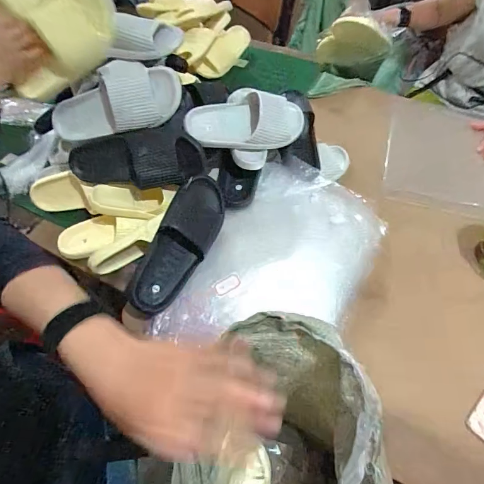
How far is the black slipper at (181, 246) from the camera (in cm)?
70.1
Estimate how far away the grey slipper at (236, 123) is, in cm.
80.4
